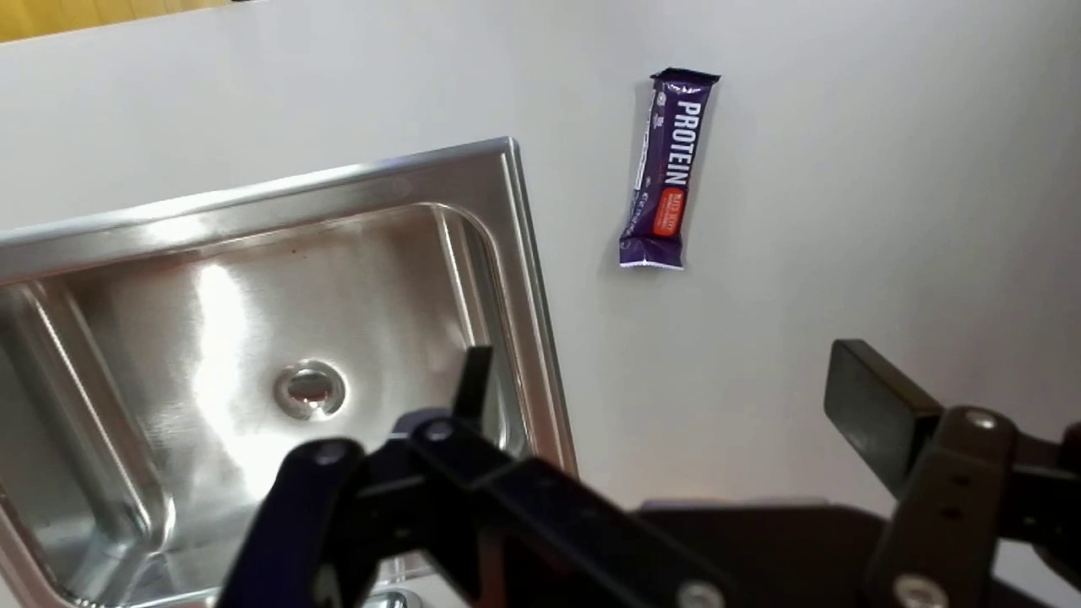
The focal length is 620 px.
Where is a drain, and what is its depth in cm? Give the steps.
Position in the image: (309, 387)
Edge pixels: (274, 390), (344, 390)
Size in pixels = 344 − 274 = 70 px
True size ≈ 6.2 cm
Depth = focal length × true size ÷ size in pixels = 620 × 6.2 ÷ 70 = 54.9 cm
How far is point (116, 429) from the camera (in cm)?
56.4
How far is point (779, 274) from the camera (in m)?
0.50
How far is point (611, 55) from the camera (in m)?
0.42
